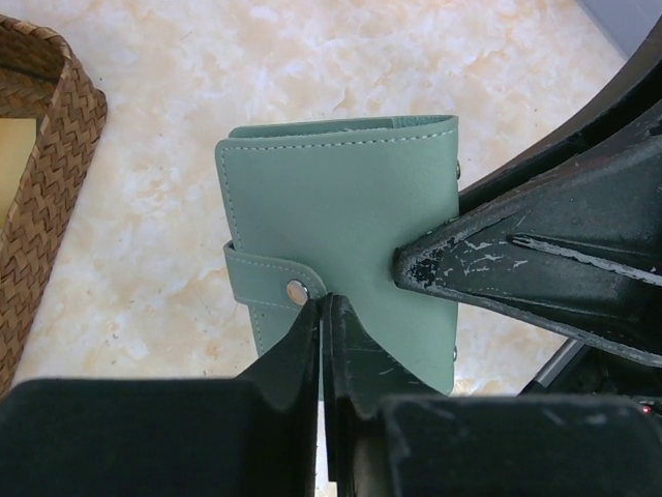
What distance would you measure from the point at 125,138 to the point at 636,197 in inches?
14.03

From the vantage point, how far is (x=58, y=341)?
0.330 meters

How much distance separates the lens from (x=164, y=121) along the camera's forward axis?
37.1 centimetres

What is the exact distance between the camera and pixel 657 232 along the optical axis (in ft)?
0.407

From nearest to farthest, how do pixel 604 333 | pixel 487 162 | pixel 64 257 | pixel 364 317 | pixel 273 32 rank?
pixel 604 333 < pixel 364 317 < pixel 64 257 < pixel 273 32 < pixel 487 162

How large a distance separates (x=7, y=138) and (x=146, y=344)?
19.0cm

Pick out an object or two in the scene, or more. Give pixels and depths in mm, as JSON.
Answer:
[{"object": "tabletop", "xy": [192, 62], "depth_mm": 383}, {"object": "card holder", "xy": [348, 197], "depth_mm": 138}, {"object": "woven basket", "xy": [37, 145], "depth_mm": 273}]

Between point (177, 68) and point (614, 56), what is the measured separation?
45.7 cm

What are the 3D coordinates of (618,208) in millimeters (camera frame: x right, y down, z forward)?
(79, -11, 122)

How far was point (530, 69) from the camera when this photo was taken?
17.99 inches

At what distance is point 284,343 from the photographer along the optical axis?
0.107 metres

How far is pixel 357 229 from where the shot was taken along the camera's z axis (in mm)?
141

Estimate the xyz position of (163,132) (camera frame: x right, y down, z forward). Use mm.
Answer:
(-139, -97, 369)

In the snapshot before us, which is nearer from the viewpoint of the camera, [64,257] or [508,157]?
[64,257]

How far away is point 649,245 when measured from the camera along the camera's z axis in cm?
12.6

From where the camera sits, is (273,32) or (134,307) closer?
(134,307)

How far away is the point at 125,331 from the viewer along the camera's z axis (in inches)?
13.40

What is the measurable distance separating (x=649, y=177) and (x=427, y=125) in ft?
0.196
